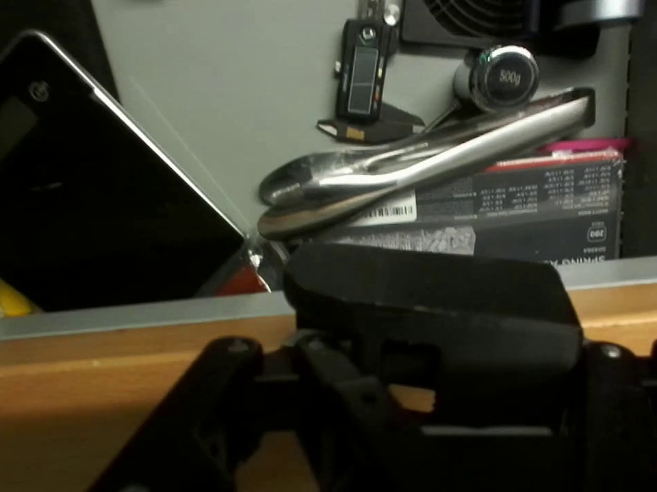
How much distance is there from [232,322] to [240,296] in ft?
0.139

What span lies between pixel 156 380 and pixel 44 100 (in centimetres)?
20.6

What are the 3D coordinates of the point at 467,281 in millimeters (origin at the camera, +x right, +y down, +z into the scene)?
(38, 10, 139)

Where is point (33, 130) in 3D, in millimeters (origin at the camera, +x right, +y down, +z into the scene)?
(-196, -77, 332)

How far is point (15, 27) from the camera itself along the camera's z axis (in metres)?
0.322

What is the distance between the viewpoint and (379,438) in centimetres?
8.5

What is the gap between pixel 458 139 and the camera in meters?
0.332

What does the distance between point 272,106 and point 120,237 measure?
0.467 ft

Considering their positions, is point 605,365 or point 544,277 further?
point 544,277

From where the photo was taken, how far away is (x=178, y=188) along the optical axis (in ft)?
1.127

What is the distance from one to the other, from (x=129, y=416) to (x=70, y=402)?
31mm

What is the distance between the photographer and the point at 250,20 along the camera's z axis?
0.340 metres

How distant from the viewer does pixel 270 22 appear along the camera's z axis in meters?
0.339

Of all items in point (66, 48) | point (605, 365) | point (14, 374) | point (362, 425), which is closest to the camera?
point (362, 425)

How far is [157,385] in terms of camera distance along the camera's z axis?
250 mm

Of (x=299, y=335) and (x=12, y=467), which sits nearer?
(x=299, y=335)

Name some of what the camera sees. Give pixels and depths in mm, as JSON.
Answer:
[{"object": "matte-black angular block", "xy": [430, 288], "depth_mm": 135}]

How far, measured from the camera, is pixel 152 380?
0.250 metres
